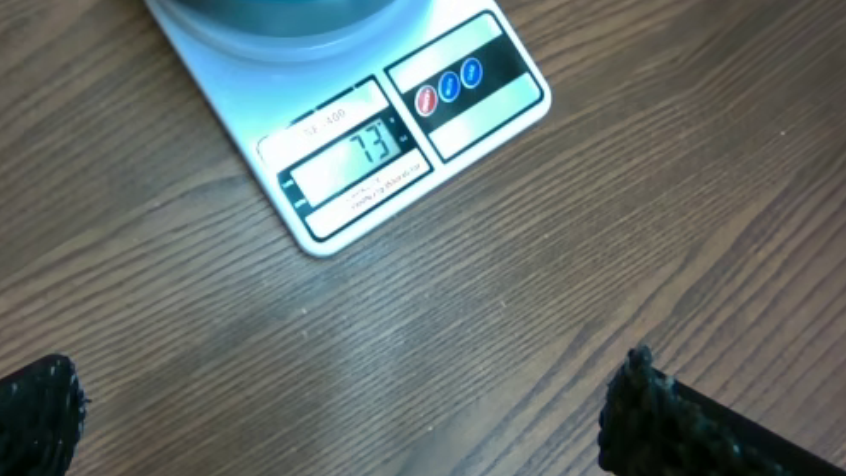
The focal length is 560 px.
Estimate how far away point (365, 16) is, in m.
0.236
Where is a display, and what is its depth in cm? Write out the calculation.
Location: (369, 149)
Endpoints: (303, 188), (391, 133)
Size in pixels = sqrt((391 - 303)^2 + (188 - 133)^2) = 104 px
Physical size ≈ 5.0 cm
Depth = focal length * physical size / size in pixels = 560 * 5.0 / 104 = 26.9 cm
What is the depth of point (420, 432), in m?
0.257
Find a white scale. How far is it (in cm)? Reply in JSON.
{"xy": [364, 108], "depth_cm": 26.8}
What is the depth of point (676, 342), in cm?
28.0
